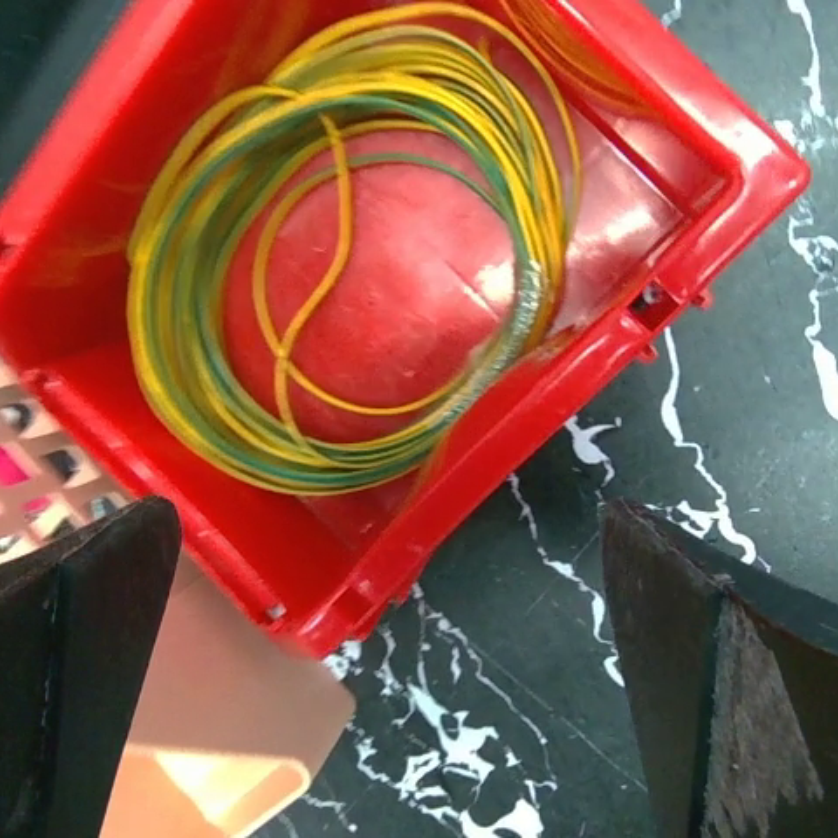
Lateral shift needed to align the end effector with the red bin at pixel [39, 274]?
83 mm left
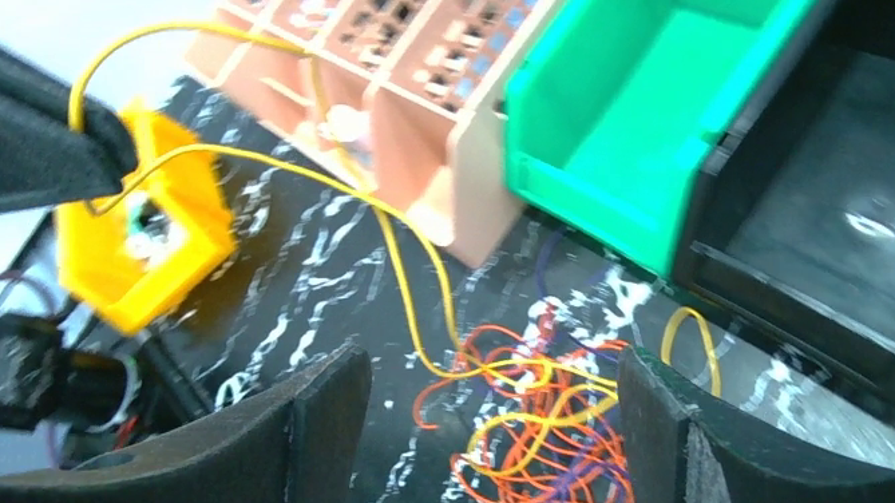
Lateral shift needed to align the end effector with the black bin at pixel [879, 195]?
192 mm right
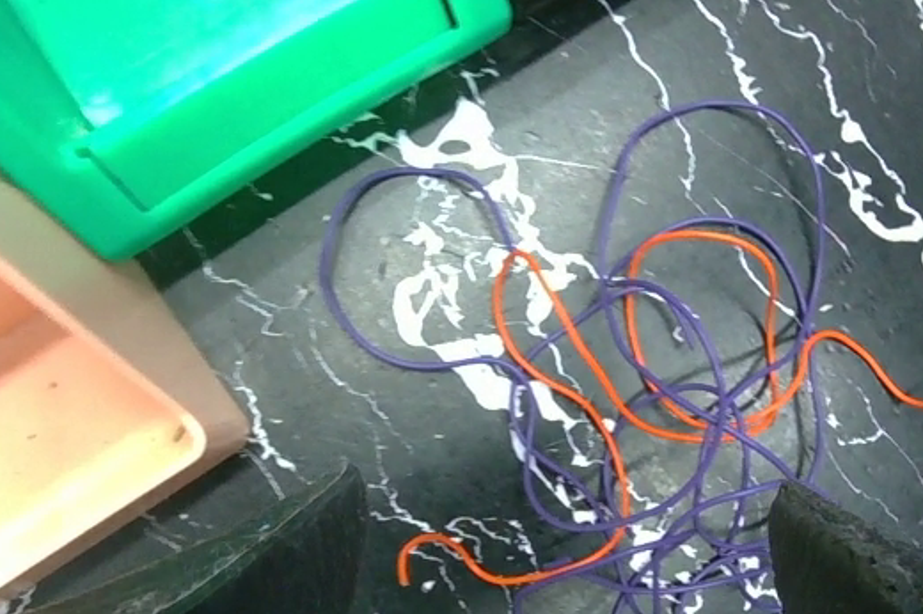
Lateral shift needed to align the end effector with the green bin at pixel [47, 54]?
142 mm left
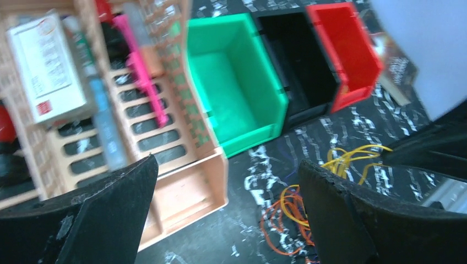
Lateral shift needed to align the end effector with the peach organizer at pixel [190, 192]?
50 mm left
